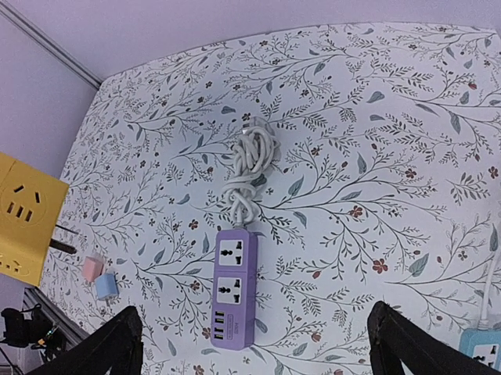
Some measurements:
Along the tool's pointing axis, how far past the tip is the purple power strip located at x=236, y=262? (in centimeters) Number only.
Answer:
19.8
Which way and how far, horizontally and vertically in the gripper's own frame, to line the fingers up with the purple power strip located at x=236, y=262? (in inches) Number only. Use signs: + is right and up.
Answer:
-0.8, -5.5
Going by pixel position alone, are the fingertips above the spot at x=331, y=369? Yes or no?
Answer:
Yes.
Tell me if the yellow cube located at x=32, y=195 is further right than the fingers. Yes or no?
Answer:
No.
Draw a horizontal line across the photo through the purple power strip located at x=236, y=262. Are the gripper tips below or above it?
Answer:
Below.
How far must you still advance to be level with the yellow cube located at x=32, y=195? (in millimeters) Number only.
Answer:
47
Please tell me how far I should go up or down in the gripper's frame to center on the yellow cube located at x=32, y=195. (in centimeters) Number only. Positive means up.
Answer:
3.0
